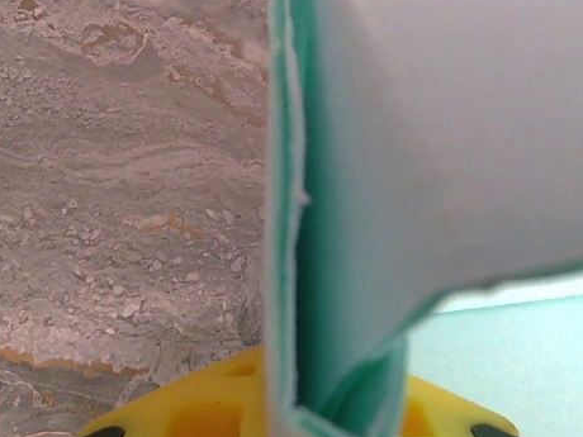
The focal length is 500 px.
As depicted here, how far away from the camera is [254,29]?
7.36 inches

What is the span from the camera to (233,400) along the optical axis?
7.2 centimetres

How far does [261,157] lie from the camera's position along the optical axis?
0.183 meters

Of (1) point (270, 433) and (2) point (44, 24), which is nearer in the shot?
(1) point (270, 433)

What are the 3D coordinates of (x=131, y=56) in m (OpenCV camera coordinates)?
(-0.057, -0.058, 0.174)

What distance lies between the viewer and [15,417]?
154 mm

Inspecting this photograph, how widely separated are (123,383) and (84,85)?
0.331 ft

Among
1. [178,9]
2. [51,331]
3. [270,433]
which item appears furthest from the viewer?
[178,9]

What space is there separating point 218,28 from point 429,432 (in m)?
0.161

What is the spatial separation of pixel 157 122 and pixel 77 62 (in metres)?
0.034

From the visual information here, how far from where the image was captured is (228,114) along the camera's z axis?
0.594ft

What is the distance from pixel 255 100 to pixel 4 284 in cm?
10.4

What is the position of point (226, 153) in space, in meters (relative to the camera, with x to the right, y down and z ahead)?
(-0.024, -0.024, 0.179)

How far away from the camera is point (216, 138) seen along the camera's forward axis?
0.179 m

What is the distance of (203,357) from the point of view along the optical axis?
0.559 ft

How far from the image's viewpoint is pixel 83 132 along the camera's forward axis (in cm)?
16.7

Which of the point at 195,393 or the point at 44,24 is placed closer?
the point at 195,393

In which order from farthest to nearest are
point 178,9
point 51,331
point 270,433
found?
point 178,9
point 51,331
point 270,433

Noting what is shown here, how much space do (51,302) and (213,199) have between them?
0.204 feet

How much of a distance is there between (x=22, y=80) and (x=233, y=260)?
0.310 ft

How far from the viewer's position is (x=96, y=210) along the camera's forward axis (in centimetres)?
16.6

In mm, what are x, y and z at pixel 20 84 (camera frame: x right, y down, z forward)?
(-91, -45, 164)

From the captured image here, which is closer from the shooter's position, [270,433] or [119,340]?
[270,433]
